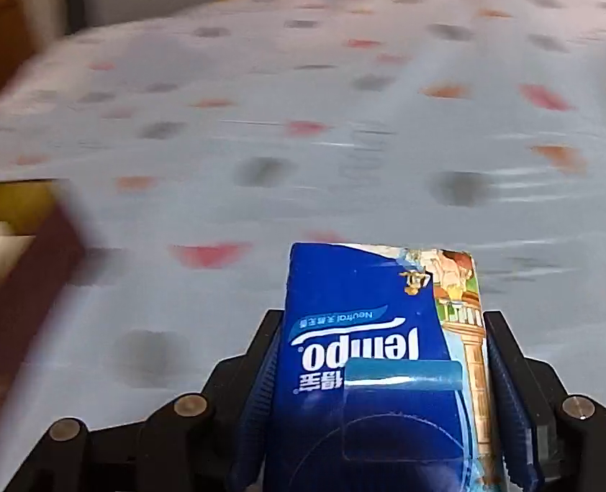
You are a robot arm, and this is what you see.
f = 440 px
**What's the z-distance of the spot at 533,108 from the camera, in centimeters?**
28.3 cm

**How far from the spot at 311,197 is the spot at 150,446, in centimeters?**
21.4 cm

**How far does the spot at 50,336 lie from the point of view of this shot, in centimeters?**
22.5 cm

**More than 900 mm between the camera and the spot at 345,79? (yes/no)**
No

